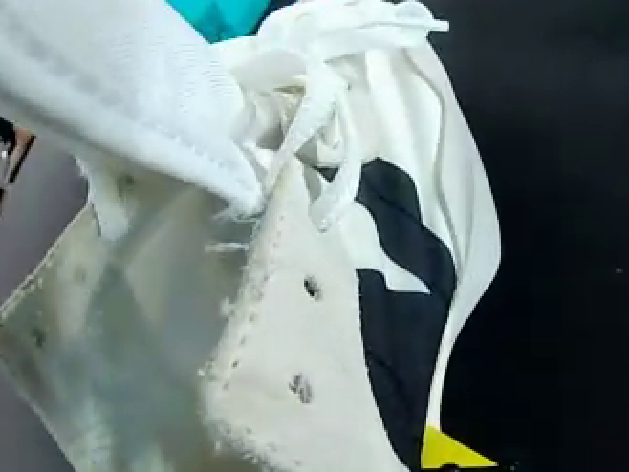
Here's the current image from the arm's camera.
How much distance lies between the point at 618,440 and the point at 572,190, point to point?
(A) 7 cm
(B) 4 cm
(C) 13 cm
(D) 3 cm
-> C
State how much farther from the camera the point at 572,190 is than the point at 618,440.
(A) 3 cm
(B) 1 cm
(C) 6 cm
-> C
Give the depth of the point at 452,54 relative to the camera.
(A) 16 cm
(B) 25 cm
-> B
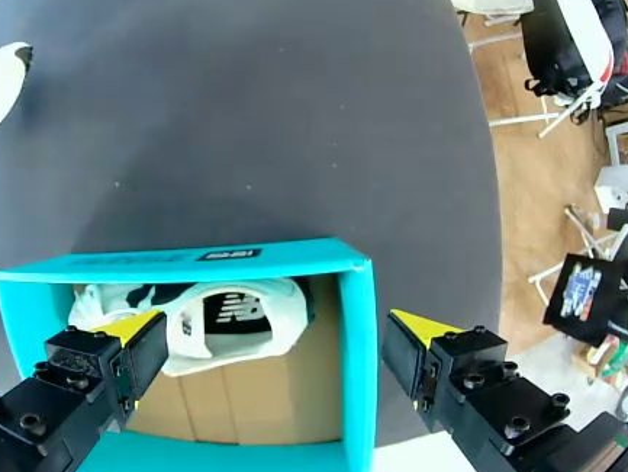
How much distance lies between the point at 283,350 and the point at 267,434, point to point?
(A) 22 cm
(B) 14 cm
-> A
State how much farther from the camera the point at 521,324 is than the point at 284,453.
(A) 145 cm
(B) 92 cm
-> B
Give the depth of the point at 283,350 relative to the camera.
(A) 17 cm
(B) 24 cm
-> B
